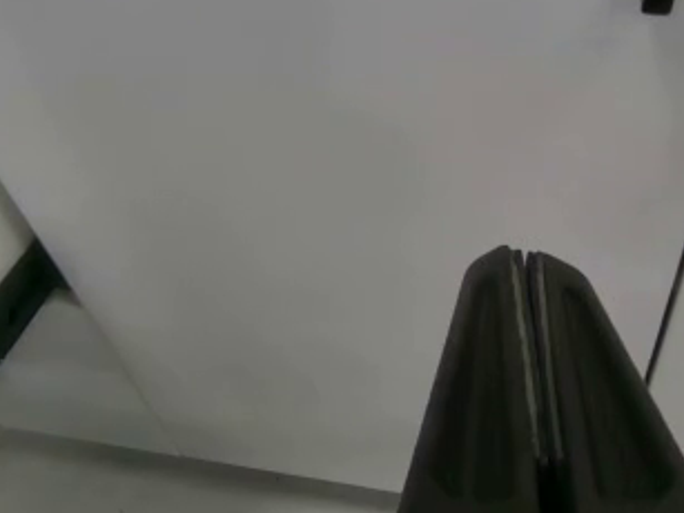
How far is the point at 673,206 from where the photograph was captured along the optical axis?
31.6 centimetres

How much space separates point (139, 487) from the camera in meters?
0.787

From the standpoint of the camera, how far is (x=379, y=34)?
30.6cm

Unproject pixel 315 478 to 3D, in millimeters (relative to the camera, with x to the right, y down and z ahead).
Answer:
(-23, 208, 681)

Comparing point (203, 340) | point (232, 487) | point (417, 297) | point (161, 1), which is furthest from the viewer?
point (232, 487)

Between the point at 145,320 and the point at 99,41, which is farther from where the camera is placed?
the point at 145,320

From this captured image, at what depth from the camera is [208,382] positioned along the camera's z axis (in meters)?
0.593

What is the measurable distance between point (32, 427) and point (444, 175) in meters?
0.581

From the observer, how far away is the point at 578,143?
0.310 metres

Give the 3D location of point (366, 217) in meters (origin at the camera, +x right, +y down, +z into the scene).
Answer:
(0.015, -0.020, 0.391)

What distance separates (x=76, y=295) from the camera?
0.549m

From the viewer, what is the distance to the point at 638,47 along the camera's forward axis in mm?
268

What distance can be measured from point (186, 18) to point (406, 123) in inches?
4.10

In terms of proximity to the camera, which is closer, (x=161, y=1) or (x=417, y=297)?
(x=161, y=1)

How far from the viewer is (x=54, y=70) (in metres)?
0.383

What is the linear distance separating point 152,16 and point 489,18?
14.9 centimetres

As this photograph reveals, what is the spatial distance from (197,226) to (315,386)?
0.167 meters

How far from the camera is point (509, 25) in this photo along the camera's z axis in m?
0.282

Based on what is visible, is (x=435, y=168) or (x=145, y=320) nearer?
(x=435, y=168)

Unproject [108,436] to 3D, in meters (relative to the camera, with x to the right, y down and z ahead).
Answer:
(-0.219, 0.173, 0.730)

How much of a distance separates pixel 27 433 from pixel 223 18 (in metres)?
0.670

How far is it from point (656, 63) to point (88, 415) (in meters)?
0.602

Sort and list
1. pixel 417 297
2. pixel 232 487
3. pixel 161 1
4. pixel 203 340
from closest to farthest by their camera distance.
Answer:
pixel 161 1 < pixel 417 297 < pixel 203 340 < pixel 232 487
